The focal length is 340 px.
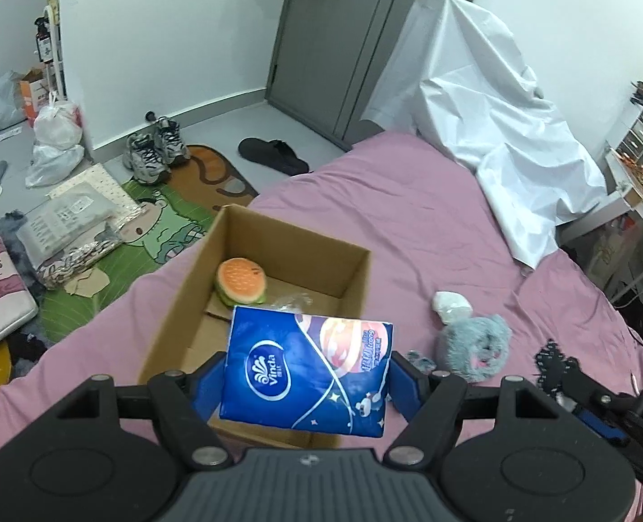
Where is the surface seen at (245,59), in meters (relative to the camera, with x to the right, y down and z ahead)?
(-0.328, -0.910, 1.290)

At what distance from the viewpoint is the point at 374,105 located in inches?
32.73

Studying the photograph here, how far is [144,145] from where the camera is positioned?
98.5 cm

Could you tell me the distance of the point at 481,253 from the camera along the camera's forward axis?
50.9 centimetres

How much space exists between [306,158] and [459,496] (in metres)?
1.360

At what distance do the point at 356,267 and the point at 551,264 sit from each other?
1.503 ft

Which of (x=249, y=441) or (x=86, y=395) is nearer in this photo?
(x=86, y=395)

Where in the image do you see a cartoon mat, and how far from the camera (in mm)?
(168, 229), 933 mm

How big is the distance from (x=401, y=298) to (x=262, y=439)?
261mm

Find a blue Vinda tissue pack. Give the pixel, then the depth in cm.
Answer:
[308,373], 12.5 cm

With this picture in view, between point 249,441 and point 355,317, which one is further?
point 355,317

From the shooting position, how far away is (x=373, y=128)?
1298 millimetres

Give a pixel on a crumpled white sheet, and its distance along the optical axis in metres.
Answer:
[484, 112], 0.706 metres

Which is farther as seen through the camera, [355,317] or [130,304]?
[130,304]

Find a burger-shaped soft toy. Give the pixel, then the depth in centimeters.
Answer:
[241,281], 33.3 centimeters

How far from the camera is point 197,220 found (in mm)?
983

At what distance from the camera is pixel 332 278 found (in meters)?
0.362

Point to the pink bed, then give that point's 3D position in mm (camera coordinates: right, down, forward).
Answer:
(402, 211), at (128, -78, 517)

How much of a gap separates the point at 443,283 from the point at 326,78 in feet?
3.921

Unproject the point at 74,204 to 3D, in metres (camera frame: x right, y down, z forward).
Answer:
(-0.760, -0.185, 0.823)

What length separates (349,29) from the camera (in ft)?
3.611

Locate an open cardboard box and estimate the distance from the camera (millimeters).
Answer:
(177, 310), 255 millimeters

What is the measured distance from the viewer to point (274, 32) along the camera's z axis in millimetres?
1277
